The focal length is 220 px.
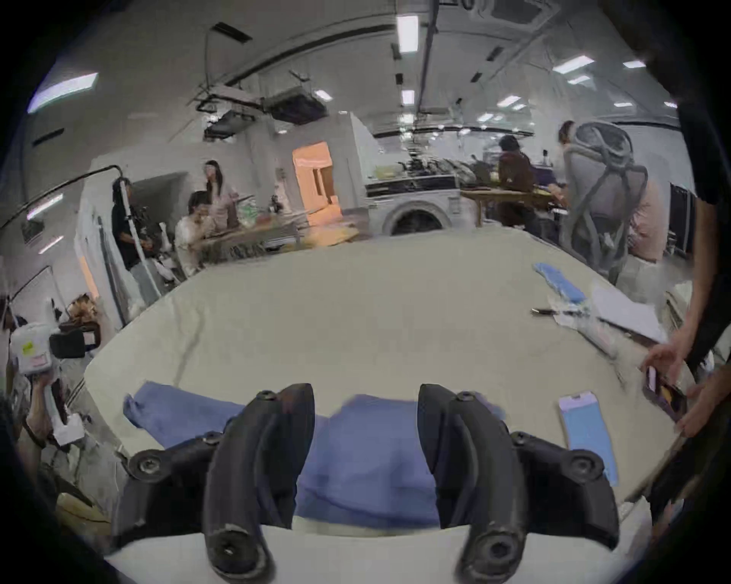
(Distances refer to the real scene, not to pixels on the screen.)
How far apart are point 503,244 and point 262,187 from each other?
6255 mm

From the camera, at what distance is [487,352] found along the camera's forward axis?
312 millimetres

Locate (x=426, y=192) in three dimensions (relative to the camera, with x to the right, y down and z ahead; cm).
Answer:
(36.9, -60.6, 119.2)

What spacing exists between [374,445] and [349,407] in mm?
69

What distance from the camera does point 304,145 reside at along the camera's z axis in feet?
16.977

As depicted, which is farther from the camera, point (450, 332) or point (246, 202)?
point (246, 202)

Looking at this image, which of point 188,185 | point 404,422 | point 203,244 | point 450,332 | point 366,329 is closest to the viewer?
point 404,422

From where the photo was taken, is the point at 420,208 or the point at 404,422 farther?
the point at 420,208

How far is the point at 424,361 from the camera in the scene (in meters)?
0.330

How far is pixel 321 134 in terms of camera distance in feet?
16.283

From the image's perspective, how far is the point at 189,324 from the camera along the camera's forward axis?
0.561m

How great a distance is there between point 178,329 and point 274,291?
375 mm

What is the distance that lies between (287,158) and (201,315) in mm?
6454

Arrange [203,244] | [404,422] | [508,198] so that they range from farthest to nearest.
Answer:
1. [203,244]
2. [508,198]
3. [404,422]

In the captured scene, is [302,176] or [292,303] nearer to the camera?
[292,303]

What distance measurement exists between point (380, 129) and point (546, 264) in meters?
7.652

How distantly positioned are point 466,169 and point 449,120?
6.708 m

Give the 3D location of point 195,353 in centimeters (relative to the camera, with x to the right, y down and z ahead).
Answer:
(-43.1, 15.4, 42.4)

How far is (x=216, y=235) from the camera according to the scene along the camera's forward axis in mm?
1339

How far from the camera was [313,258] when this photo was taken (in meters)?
0.952

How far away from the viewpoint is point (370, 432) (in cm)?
23.3

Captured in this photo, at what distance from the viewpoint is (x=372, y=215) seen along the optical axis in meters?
1.327

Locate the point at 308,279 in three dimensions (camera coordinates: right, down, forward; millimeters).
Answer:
(-194, -44, 728)
